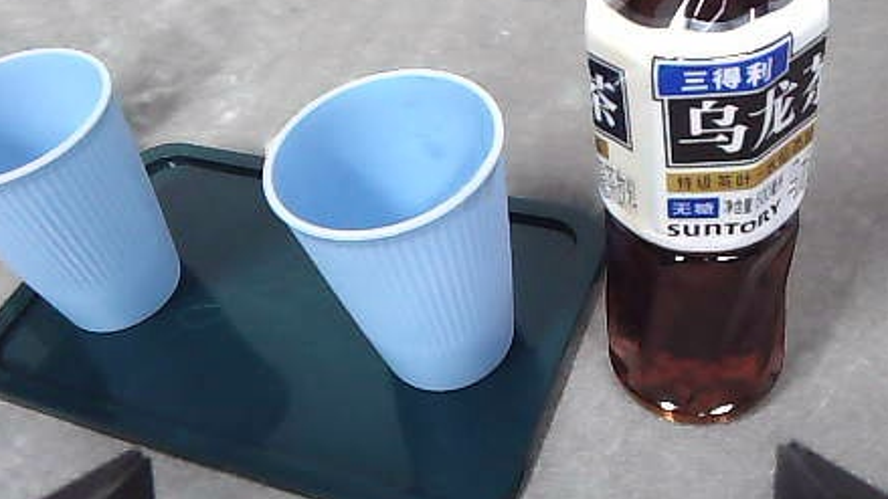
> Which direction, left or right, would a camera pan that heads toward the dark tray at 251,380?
Left
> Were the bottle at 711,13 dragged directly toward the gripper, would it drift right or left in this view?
Left
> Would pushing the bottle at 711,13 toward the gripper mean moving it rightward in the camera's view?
No
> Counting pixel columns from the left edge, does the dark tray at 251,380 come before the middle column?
Yes
